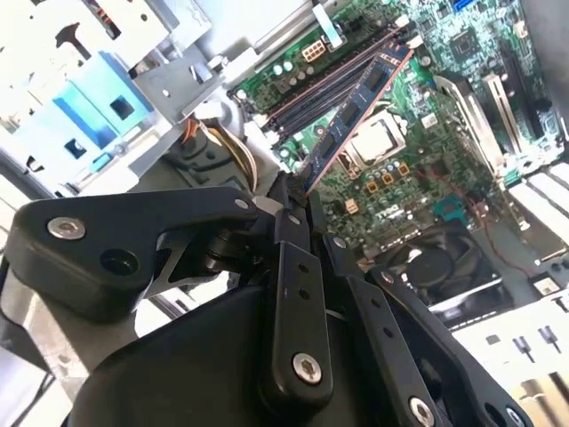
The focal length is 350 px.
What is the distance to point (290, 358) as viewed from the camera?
63mm

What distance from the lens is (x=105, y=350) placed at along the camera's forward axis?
0.208 ft

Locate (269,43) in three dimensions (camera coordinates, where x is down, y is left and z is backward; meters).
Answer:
(-0.160, 0.013, -0.330)

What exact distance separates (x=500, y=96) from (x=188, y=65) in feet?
0.916

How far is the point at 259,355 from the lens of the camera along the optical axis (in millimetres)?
69

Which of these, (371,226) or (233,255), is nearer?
(233,255)

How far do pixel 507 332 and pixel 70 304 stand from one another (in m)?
0.302

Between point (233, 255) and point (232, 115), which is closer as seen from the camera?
point (233, 255)

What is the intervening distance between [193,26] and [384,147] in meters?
0.208

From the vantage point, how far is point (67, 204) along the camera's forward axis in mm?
75

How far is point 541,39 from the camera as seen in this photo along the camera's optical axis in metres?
0.293

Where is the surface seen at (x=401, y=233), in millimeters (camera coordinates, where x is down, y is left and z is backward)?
(24, -139, -414)

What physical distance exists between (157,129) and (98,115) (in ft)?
0.111

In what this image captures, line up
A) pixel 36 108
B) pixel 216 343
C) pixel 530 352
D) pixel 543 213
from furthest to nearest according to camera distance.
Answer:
pixel 530 352
pixel 543 213
pixel 36 108
pixel 216 343

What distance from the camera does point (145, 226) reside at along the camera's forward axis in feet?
0.266

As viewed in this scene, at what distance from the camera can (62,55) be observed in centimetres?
19.4

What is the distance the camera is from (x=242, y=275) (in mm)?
111

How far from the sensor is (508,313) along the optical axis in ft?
0.858

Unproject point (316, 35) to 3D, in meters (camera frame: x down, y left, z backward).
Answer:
(-0.158, -0.030, -0.311)

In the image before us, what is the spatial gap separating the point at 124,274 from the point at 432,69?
1.106 ft

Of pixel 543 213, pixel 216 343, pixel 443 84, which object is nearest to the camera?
pixel 216 343

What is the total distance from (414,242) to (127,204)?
0.319 meters

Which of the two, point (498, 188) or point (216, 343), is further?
point (498, 188)
